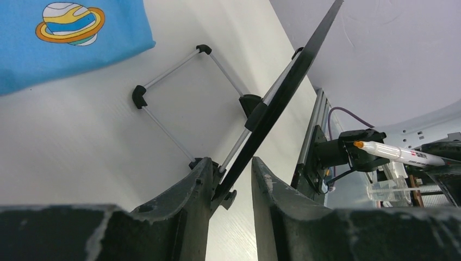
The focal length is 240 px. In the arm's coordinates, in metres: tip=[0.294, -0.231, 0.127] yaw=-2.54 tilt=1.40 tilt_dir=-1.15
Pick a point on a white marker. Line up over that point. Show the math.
White marker: at (418, 159)
Going straight down, the gripper lands at: (140, 188)
Offset right in the image ≈ 0.087 m
Offset up in the image ≈ 0.001 m
Image right, in the arm's axes = (cos(yaw), sin(yaw)) = (cos(-2.54), sin(-2.54)) = (-0.824, -0.566)
Image up, in the arm's axes = (-sin(yaw), cos(yaw)) = (0.566, -0.824)
Move = offset right × image right + offset up × image up = 0.087 × (-0.824, -0.566) + 0.001 × (0.566, -0.824) = (-0.071, -0.050) m
Target = tip + move = (0.294, -0.231) + (-0.071, -0.050) = (0.223, -0.281) m
Length of the move = √((-0.071)² + (-0.050)²) = 0.087 m
Lined up before moving (within 0.02 m)? 0.087 ≥ 0.02, so no
